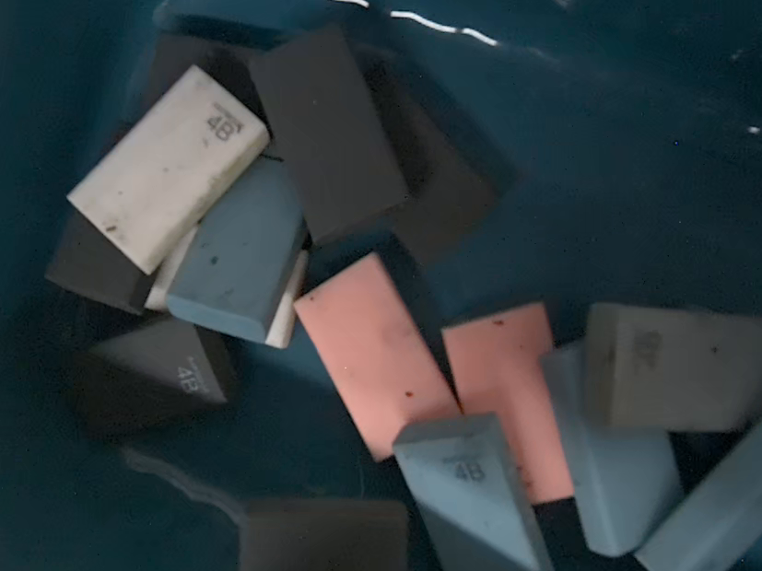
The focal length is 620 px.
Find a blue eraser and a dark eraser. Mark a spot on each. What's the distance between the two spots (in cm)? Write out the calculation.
Blue eraser: at (619, 459), depth ~ 14.0 cm
Dark eraser: at (324, 124), depth ~ 14.8 cm
Offset across the image ~ 9.8 cm
Depth offset = 14.8 - 14.0 = 0.8 cm
Total distance = sqrt(offset across the image**2 + depth offset**2) = sqrt(9.8**2 + 0.8**2) = 9.8 cm
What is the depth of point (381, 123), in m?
0.153
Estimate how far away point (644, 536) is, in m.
0.141
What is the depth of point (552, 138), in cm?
15.5
